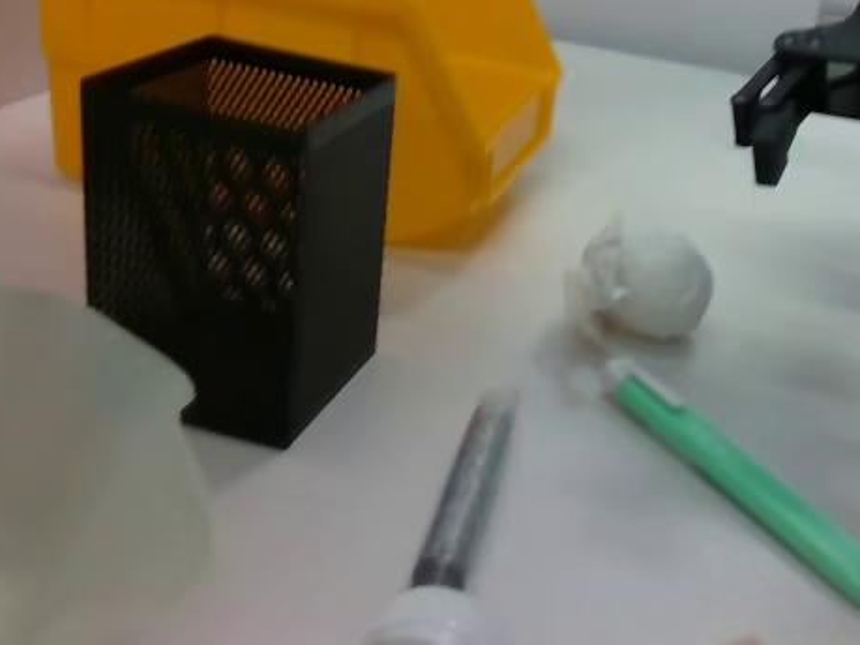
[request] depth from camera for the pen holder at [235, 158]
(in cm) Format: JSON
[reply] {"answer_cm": 33.2}
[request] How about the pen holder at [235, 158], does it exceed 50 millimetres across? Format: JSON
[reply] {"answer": true}
